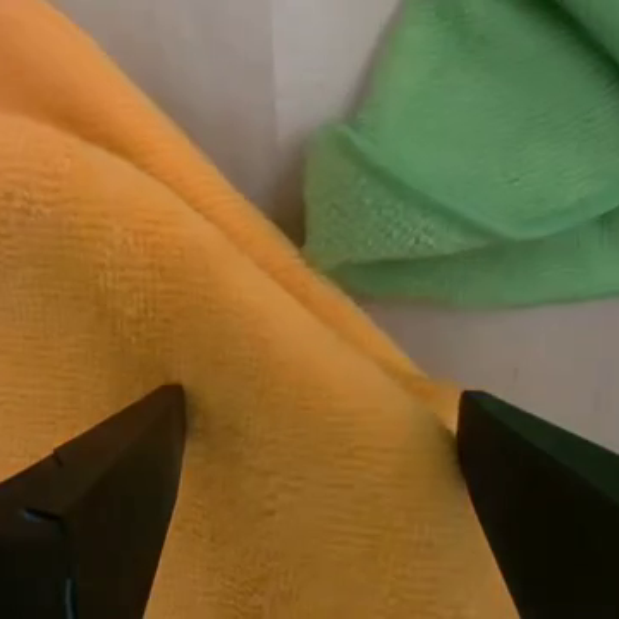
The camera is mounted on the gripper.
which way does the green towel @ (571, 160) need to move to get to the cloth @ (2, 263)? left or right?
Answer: left
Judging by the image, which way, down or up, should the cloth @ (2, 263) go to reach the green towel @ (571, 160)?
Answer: up
